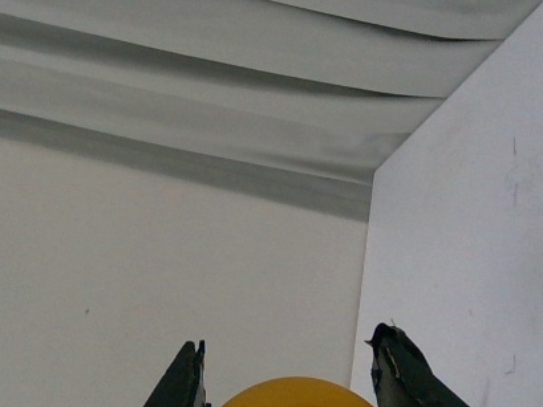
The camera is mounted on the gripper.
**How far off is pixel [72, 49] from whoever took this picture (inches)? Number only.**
25

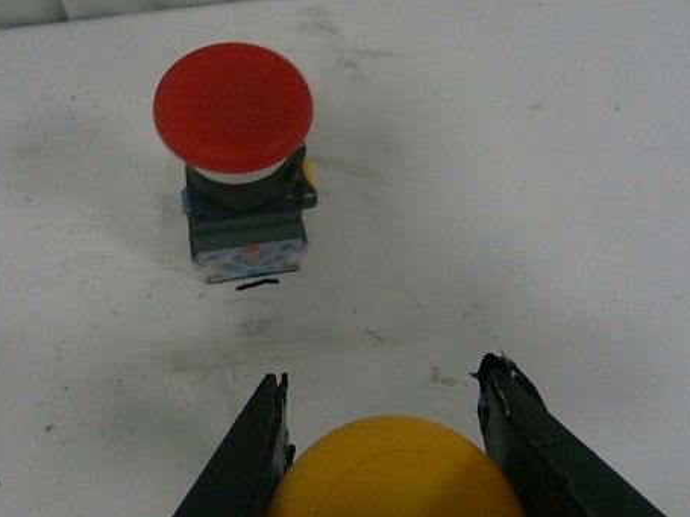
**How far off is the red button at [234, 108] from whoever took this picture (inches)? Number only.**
6

